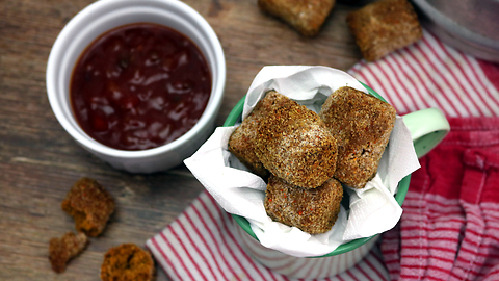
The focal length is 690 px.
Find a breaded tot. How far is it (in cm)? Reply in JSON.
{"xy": [358, 133], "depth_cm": 30.3}
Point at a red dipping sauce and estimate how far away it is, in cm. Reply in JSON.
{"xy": [139, 86], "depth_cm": 36.4}
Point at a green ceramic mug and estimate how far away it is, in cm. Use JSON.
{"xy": [423, 143], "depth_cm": 34.4}
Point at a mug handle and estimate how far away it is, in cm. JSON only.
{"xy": [426, 129], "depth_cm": 31.7}
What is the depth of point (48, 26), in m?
0.418
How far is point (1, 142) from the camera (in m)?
0.403
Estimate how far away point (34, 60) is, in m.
0.413
